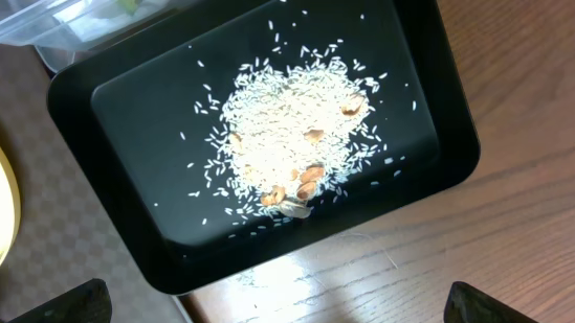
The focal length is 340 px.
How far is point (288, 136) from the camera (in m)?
0.27
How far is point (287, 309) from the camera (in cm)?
31.9
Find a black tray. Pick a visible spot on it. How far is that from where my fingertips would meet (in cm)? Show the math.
Where the fingertips would meet: at (272, 311), depth ≈ 9.5 cm
Black tray: at (124, 95), depth ≈ 27.1 cm
Ahead = object depth - fingertip depth = 27.1 - 9.5 = 17.6 cm
Right of the fingertips ≈ -11.9 cm
Down from the fingertips ≈ -10.8 cm
Distance = √(ahead² + right² + down²) = √(17.6² + (-11.9)² + (-10.8)²) = 23.8 cm
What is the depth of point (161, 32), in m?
0.24
